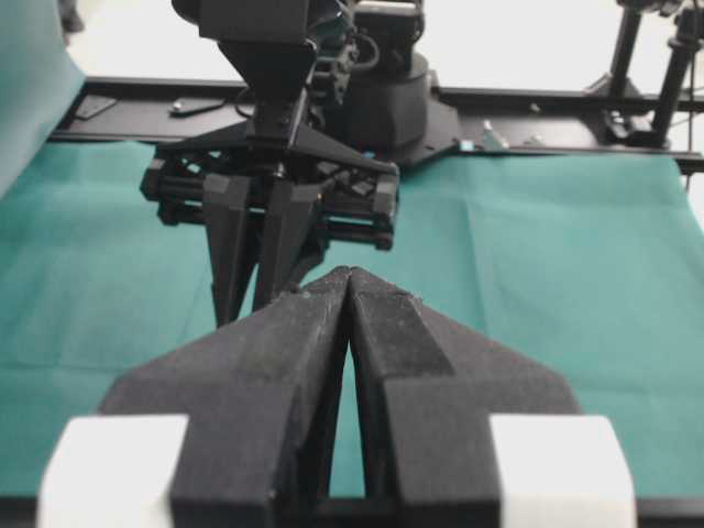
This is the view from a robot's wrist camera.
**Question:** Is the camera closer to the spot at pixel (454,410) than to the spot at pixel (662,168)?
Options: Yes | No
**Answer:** Yes

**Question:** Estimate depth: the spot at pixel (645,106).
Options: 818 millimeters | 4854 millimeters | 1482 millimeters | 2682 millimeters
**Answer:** 818 millimeters

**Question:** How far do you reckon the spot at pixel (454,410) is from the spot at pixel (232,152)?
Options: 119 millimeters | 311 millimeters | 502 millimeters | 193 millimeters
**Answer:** 311 millimeters

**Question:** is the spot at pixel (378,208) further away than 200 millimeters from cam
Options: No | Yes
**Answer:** Yes

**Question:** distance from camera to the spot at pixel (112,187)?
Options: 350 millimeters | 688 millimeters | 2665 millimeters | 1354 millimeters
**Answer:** 688 millimeters

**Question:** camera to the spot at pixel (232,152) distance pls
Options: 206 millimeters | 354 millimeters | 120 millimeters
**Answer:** 354 millimeters

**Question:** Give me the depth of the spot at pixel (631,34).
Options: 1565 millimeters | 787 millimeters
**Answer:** 787 millimeters

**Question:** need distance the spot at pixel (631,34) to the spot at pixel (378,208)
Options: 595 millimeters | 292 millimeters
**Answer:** 595 millimeters

